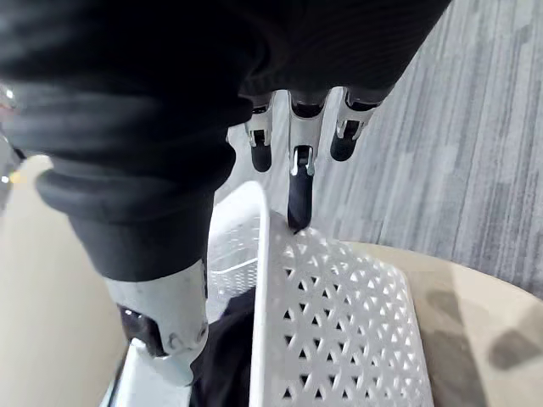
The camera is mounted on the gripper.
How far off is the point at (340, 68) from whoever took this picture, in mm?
70 mm

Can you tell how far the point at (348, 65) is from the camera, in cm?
6.9 cm

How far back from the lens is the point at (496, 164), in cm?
52.9 cm

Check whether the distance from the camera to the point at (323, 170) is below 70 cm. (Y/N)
N

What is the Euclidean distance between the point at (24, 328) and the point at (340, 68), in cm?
42.5 cm

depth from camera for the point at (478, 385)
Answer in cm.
13.0 cm

